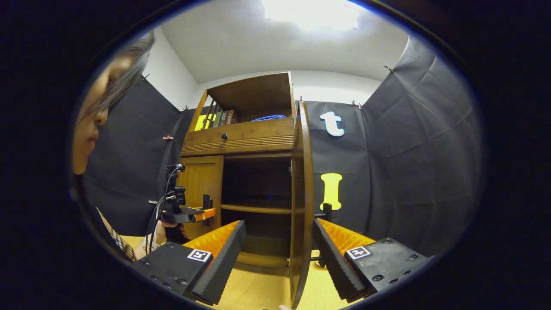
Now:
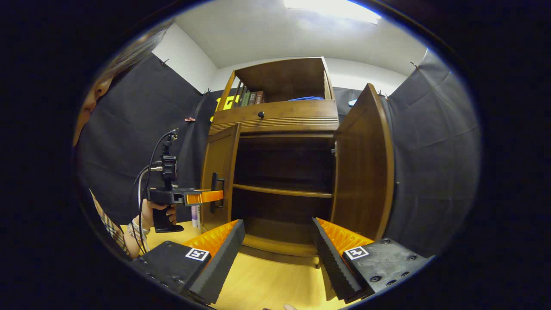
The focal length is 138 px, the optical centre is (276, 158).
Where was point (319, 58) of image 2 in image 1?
[286, 74]
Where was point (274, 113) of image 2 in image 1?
[236, 134]
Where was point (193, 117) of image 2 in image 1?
[171, 135]
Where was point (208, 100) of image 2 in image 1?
[185, 118]
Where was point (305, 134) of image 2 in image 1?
[264, 154]
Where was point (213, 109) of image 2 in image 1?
[187, 128]
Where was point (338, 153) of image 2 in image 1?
[294, 171]
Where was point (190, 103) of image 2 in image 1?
[169, 121]
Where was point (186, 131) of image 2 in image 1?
[165, 150]
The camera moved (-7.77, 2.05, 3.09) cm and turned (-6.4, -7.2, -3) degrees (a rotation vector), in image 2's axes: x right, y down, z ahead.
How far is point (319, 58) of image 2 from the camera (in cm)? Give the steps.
In image 1: (286, 74)
Lens distortion: too large to triangulate
Depth by eye ≈ 55.4 cm
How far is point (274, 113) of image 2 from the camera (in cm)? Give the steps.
In image 1: (236, 134)
Lens distortion: too large to triangulate
Depth by eye ≈ 50.4 cm
